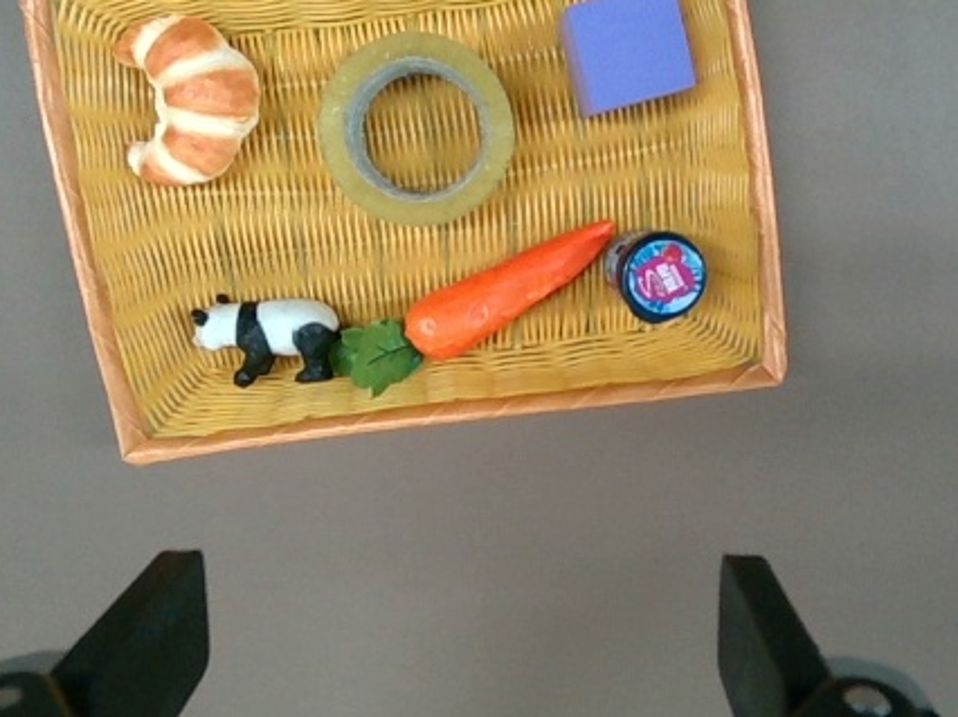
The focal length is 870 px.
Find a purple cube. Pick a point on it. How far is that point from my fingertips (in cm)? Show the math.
Where the fingertips would meet: pixel (463, 606), depth ≈ 16.4 cm
Purple cube: pixel (628, 48), depth ≈ 48.2 cm
Ahead = object depth − fingertip depth = 48.2 − 16.4 = 31.8 cm
Right of the fingertips ≈ 7.2 cm
Down from the fingertips ≈ -18.9 cm
Distance = √(ahead² + right² + down²) = √(31.8² + 7.2² + (-18.9)²) = 37.7 cm
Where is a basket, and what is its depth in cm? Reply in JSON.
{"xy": [273, 228], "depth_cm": 55.3}
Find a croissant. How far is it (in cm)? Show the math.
Position in the image: (203, 77)
Edges: (181, 16), (200, 181)
Size in pixels = √((200 − 181)² + (181 − 16)²) = 166 px
Real size ≈ 9.5 cm
Depth = focal length × real size ÷ size in pixels = 870 × 9.5 ÷ 166 = 49.8 cm
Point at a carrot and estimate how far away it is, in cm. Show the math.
Position in the image: (462, 313)
Edges: (411, 341), (606, 243)
Size in pixels = √((606 − 411)² + (341 − 243)²) = 218 px
Real size ≈ 13.3 cm
Depth = focal length × real size ÷ size in pixels = 870 × 13.3 ÷ 218 = 53.1 cm
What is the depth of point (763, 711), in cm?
12.2
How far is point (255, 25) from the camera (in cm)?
53.4
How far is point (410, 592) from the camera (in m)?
0.587
